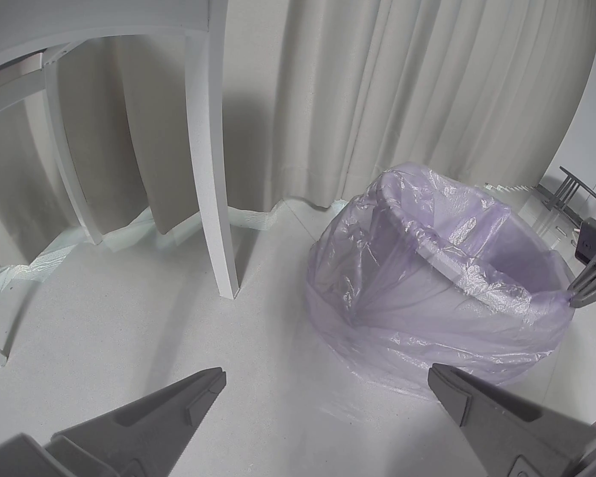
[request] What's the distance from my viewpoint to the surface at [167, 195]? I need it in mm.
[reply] Approximately 415 millimeters.
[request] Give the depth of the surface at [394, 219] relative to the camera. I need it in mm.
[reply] 172 millimeters, roughly.
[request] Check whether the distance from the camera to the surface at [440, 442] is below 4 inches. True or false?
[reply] False.
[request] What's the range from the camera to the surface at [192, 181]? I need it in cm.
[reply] It's 45.9 centimeters away.
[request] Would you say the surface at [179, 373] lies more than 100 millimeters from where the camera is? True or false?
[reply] True.
